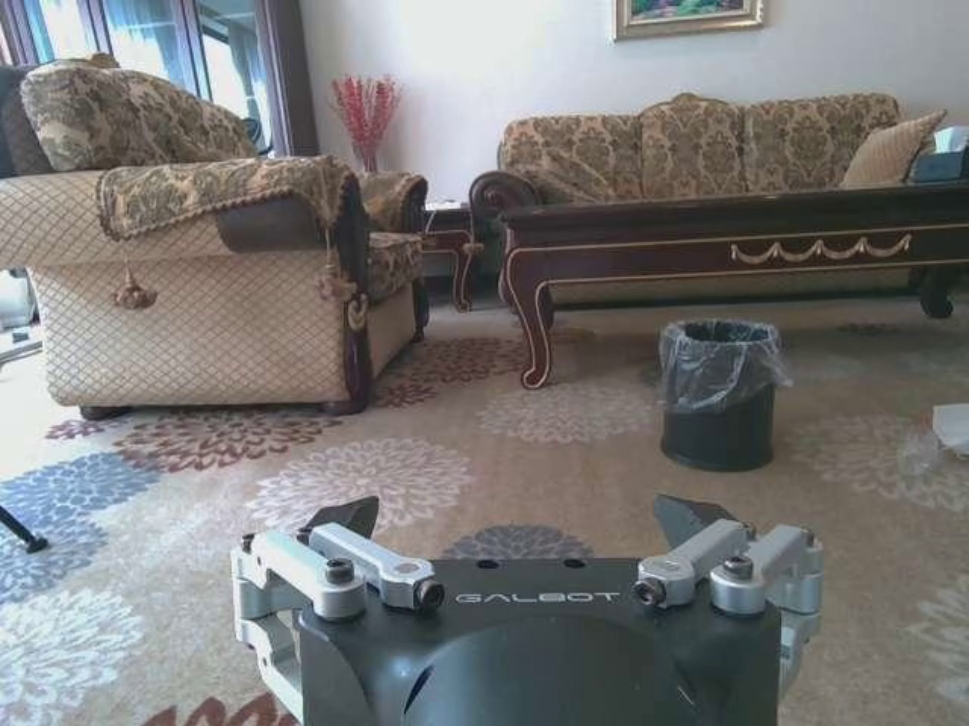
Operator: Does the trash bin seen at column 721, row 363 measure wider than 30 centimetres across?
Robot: Nope.
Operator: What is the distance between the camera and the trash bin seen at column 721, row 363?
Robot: The depth is 1.114 metres.
